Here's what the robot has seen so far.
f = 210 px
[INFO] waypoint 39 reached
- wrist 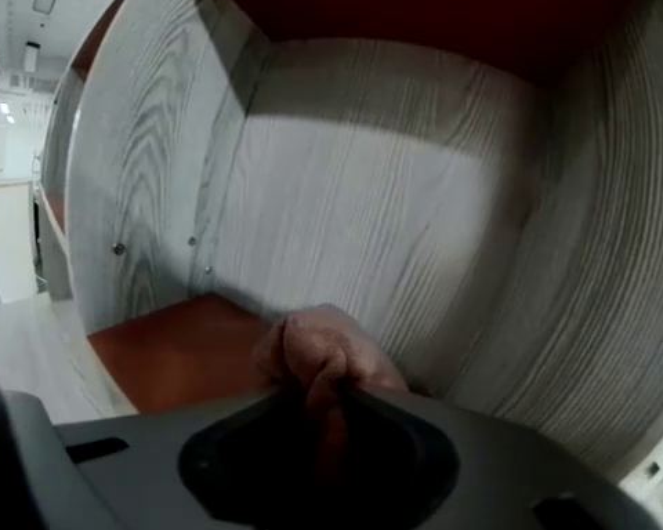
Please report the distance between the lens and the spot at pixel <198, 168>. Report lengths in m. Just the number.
0.147
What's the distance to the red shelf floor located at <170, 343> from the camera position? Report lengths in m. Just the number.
0.125
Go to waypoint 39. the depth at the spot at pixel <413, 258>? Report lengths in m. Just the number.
0.146
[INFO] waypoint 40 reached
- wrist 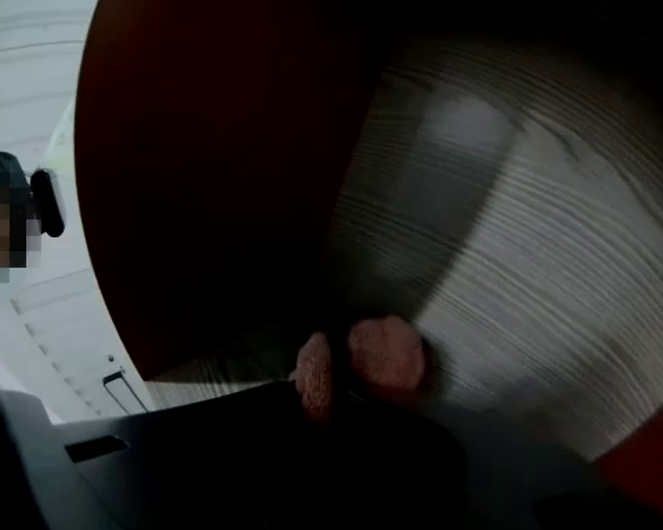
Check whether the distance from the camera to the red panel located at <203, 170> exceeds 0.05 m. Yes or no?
yes
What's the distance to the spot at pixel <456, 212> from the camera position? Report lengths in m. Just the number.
0.099
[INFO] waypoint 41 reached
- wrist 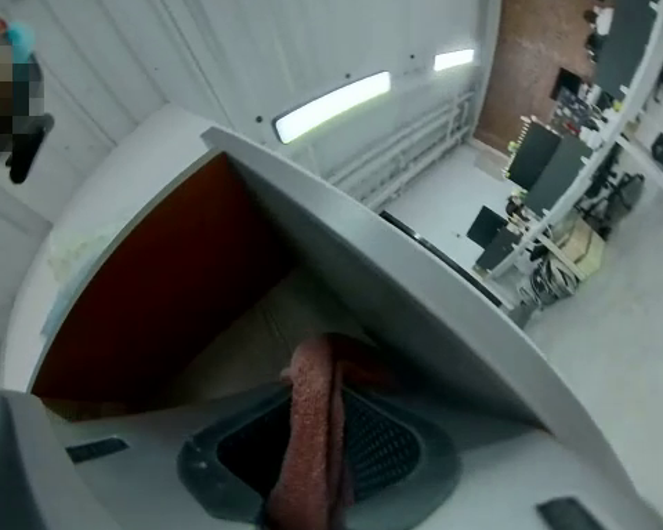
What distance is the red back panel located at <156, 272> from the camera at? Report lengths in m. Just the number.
0.102
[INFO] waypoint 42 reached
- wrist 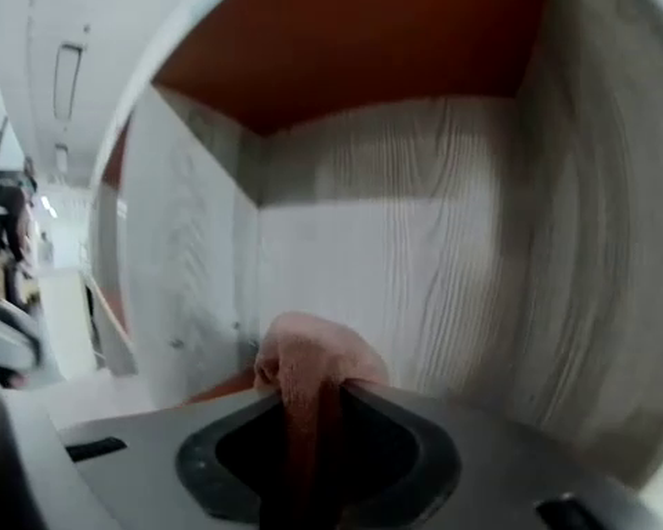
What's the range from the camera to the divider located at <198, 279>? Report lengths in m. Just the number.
0.162
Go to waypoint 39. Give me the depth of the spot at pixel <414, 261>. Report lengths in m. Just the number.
0.146
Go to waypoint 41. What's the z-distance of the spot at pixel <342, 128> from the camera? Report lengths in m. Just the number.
2.094
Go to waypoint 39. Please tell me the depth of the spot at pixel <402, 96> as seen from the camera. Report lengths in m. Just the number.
0.130
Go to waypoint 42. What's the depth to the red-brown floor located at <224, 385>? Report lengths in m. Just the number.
0.185
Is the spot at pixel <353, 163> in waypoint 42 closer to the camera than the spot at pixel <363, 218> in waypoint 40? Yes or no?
no
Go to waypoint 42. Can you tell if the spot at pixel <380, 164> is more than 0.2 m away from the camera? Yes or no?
no
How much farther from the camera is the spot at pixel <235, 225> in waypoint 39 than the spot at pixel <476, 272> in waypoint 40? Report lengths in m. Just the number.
0.091
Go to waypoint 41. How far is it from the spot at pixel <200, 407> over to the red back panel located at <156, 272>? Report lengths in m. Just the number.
0.088
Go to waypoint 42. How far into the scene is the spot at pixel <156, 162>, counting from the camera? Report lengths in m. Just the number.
0.122
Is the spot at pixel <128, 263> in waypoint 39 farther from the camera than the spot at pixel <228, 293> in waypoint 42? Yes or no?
no
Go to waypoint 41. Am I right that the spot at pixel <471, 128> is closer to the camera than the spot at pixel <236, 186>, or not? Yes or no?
no
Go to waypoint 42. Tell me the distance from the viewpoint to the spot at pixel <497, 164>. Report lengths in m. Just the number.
0.120
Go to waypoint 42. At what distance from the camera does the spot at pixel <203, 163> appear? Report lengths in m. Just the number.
0.158
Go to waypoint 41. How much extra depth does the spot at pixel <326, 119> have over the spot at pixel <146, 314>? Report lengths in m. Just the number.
1.372
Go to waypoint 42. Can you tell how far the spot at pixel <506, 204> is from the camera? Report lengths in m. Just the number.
0.120
